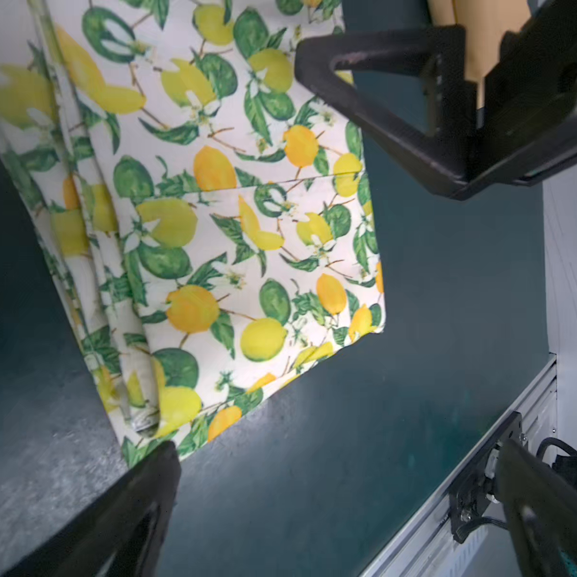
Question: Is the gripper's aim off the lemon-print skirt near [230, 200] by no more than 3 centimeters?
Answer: no

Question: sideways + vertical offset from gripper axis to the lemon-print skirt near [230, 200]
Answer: left: 5.3 centimeters, then up: 4.7 centimeters

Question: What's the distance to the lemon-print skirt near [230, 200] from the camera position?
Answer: ~16.6 centimeters

